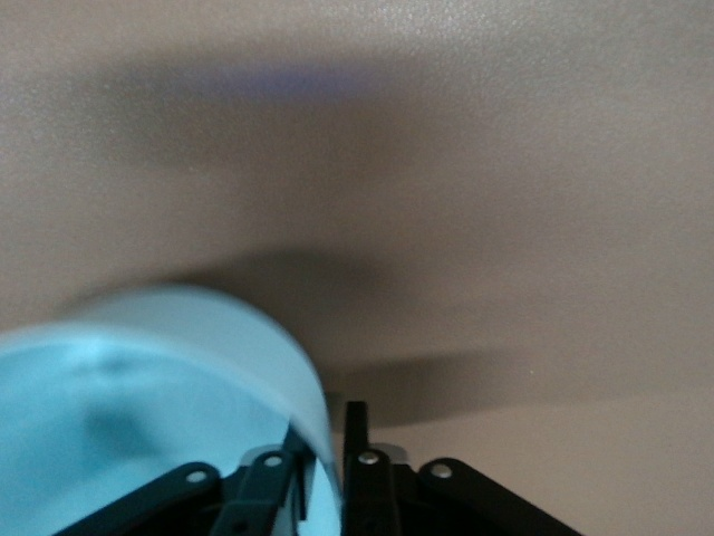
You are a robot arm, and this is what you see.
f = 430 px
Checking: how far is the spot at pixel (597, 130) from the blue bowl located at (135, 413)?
around 18.5 centimeters

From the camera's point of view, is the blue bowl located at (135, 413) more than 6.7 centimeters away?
yes

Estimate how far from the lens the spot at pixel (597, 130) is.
around 12.5 centimeters

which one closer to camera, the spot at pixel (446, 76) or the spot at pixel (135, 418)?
the spot at pixel (446, 76)

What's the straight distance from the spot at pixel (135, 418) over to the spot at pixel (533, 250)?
around 15.7 centimeters

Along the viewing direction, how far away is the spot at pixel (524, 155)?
around 12.8 centimeters

